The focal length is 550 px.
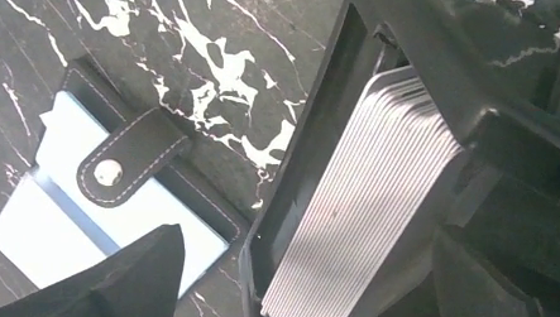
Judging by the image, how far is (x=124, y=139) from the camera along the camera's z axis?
0.204 meters

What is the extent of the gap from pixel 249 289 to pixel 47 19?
145 millimetres

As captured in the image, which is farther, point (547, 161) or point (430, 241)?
point (430, 241)

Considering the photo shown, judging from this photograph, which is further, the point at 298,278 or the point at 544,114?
the point at 298,278

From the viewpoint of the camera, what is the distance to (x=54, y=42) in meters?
0.237

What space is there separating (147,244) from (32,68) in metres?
0.161

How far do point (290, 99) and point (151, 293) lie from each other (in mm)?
91

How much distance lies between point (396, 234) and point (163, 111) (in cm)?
13.0

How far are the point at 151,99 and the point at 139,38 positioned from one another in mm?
25

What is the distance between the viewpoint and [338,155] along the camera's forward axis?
123 mm

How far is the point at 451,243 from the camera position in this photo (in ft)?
0.411

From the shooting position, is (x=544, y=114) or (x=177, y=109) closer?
(x=544, y=114)

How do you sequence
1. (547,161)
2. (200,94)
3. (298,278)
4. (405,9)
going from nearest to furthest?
(547,161) → (405,9) → (298,278) → (200,94)

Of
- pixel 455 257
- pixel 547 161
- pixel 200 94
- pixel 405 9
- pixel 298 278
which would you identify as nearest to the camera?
pixel 547 161

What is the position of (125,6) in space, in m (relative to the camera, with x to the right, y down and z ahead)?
(-0.057, -0.056, 0.208)

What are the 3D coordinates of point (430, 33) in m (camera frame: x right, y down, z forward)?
(0.025, -0.021, 0.090)

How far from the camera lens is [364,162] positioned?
119 millimetres

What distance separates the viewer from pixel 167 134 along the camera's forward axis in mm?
211

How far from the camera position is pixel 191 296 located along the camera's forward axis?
0.275m

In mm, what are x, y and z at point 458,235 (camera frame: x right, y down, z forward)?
(41, 18, 123)

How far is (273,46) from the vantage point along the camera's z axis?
184 millimetres

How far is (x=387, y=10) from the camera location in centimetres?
10.5

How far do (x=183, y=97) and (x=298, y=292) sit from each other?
0.318 feet
